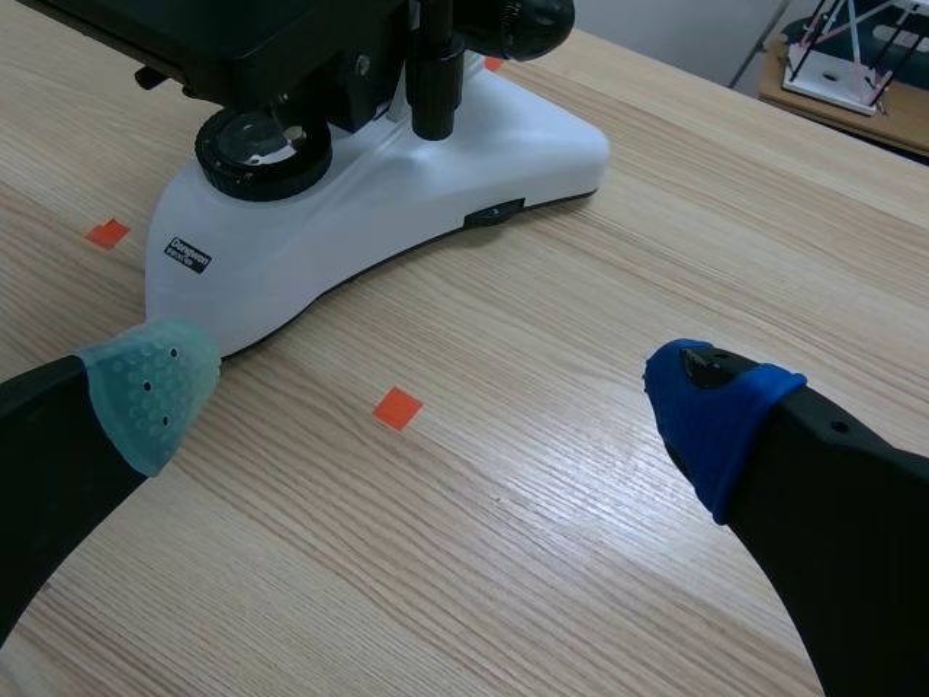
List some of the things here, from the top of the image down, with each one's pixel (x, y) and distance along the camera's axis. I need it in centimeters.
1. white microscope: [347, 137]; 29.9 cm
2. orange tape square: [106, 235]; 34.6 cm
3. orange tape square: [397, 408]; 30.5 cm

